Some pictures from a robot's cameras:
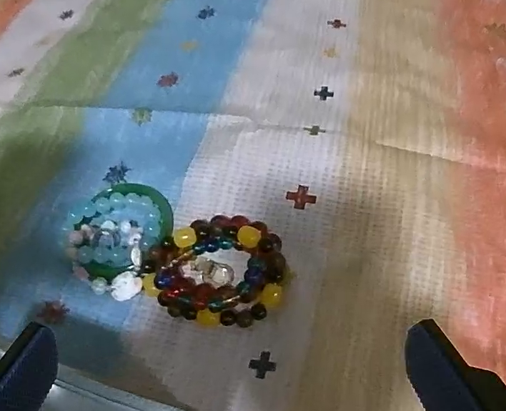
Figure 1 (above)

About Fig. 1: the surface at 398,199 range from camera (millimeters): 290
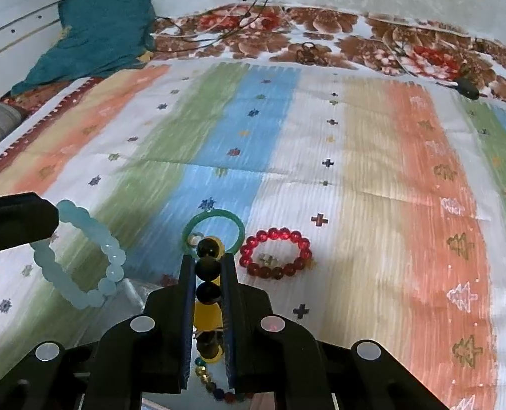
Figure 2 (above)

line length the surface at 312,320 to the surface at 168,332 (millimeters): 227
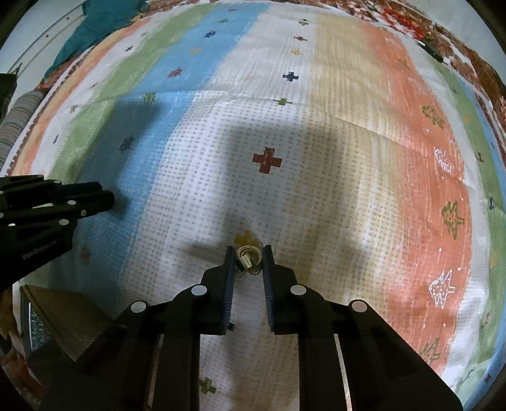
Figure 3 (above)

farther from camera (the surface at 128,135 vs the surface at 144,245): surface at 128,135
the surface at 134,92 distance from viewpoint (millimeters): 188
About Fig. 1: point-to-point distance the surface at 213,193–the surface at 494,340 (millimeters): 212
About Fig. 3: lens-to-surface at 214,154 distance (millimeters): 145
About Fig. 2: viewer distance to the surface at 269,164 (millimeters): 442
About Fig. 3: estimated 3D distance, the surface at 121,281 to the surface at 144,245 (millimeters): 39
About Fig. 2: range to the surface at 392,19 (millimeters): 765
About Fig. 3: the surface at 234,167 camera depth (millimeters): 140
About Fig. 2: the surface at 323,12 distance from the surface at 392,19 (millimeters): 224
